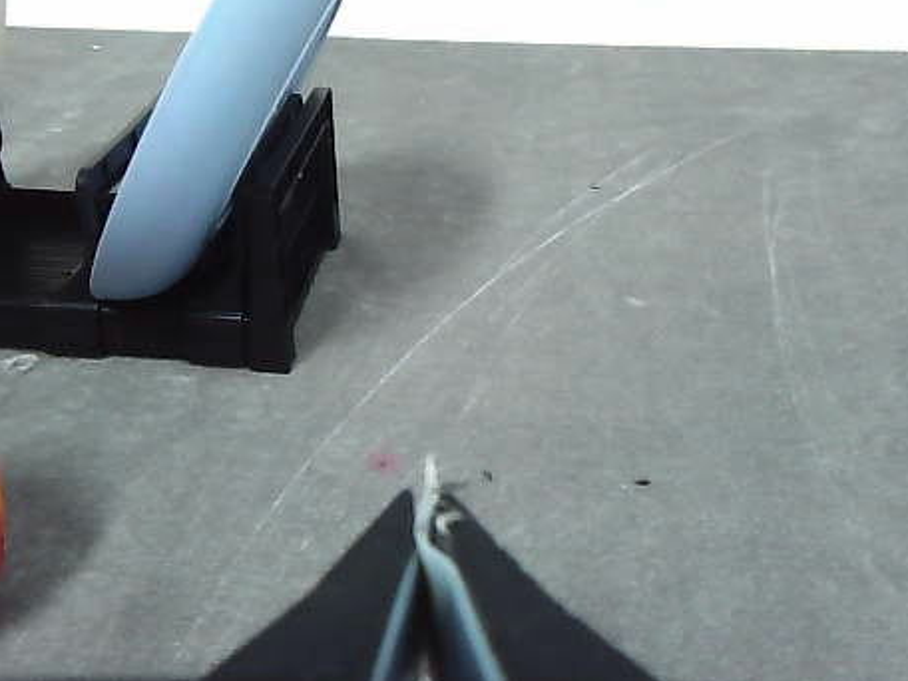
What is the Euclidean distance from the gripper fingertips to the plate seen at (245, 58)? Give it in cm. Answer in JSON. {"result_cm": 18.2}
